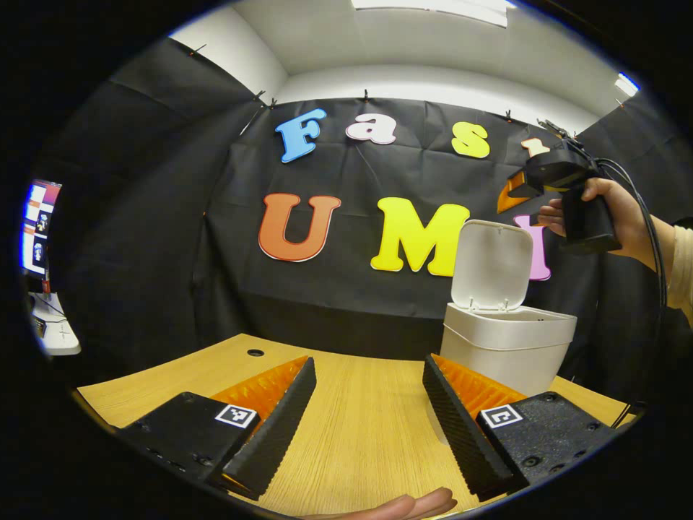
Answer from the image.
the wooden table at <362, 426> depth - 324 mm
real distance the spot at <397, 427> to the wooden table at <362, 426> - 67 mm
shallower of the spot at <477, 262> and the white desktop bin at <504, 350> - the white desktop bin at <504, 350>
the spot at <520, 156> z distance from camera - 788 mm
